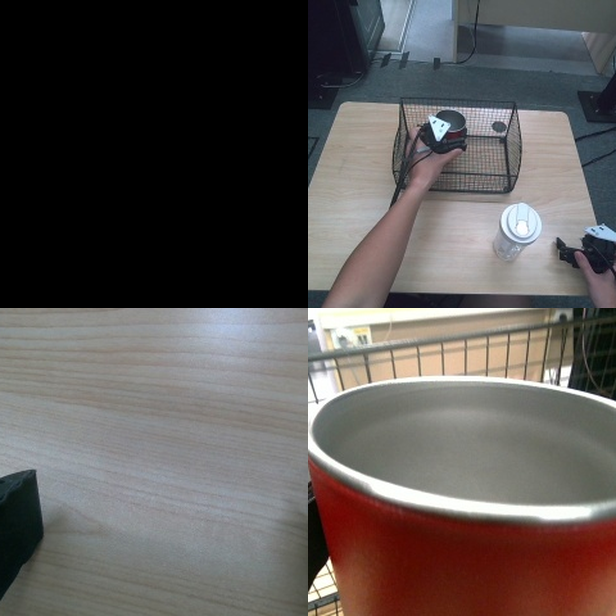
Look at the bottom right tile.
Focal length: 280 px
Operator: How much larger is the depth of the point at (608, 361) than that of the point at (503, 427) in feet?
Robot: 4
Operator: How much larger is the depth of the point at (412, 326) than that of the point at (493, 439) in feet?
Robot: 4
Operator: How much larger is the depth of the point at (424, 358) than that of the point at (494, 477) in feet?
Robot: 4
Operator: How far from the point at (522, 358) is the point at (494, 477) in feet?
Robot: 5
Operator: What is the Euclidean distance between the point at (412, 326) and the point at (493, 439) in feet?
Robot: 4
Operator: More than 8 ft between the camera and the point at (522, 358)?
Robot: No
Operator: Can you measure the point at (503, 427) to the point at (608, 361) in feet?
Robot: 4
